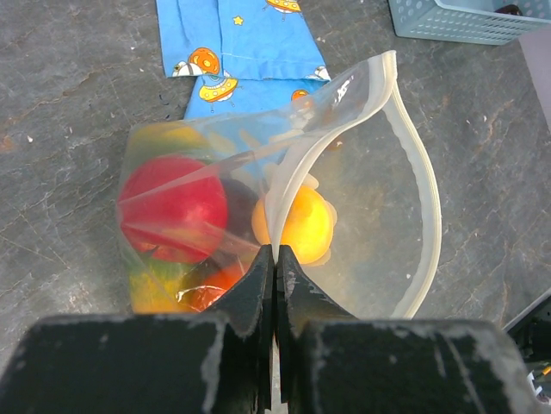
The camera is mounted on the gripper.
> Checking: how far is the toy fruits @ [172, 211] from my camera right now?
[A] 126 millimetres [B] 398 millimetres [C] 224 millimetres
C
> The point at [490, 256] — depth?
[A] 532 millimetres [B] 247 millimetres
A
> How far is the blue wrapper @ [241, 43] from where the picture was taken?
[A] 81 millimetres [B] 387 millimetres [C] 177 millimetres [D] 37 millimetres
B
> What's the z-distance of the point at [81, 140] from the camera?
[A] 180 millimetres [B] 313 millimetres
B
> Let me check the distance from the toy fruits @ [172, 211] to the blue wrapper @ [241, 43].
[A] 423 millimetres [B] 253 millimetres
B
> Need depth of the point at [78, 173] from the camera.
[A] 308 millimetres [B] 625 millimetres
A
